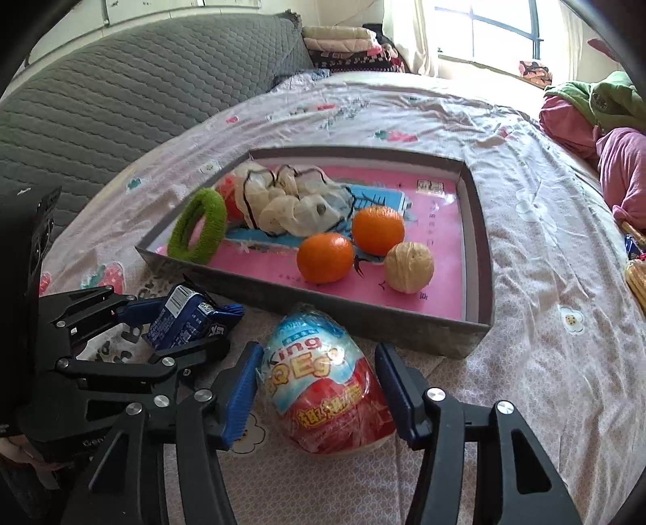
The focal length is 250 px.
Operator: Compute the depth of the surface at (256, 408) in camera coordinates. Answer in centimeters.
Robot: It's about 13.4 cm away.
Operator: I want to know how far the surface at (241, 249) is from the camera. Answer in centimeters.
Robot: Estimated at 21.5 cm.
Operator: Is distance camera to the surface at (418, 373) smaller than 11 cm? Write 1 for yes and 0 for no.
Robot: 1
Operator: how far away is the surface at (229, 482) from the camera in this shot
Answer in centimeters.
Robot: Maybe 10.3 cm.
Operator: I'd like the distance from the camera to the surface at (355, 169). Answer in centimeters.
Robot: Approximately 28.8 cm.
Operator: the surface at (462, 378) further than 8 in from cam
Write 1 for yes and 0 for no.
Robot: 0
